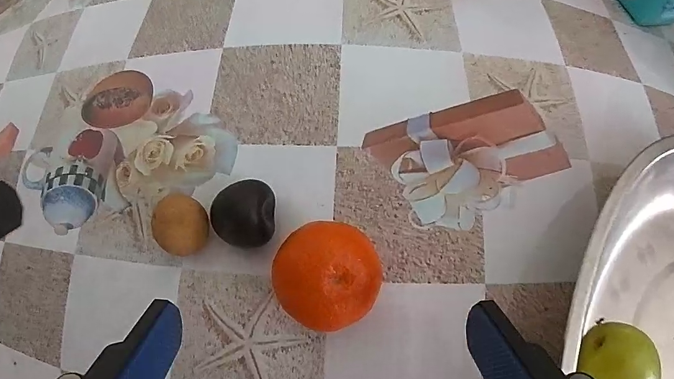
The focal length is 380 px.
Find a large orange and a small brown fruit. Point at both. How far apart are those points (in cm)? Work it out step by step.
Large orange: at (327, 274), depth: about 12.4 cm
Small brown fruit: at (179, 225), depth: about 14.8 cm
Offset in the image plane: about 6.1 cm
Depth offset = 14.8 - 12.4 = 2.4 cm
Straight-line distance = sqrt(offset in the image plane^2 + depth offset^2) = sqrt(6.1^2 + 2.4^2) = 6.6 cm
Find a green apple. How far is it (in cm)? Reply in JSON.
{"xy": [620, 360], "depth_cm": 10.0}
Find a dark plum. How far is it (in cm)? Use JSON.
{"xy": [243, 212], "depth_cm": 14.6}
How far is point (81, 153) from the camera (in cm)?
18.5
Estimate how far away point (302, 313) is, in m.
0.13
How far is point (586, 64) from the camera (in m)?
0.18
